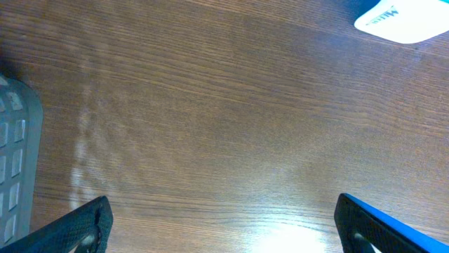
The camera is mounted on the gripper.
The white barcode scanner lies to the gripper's right.
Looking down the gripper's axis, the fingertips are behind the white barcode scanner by 20.3 cm.
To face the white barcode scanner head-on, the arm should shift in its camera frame up.
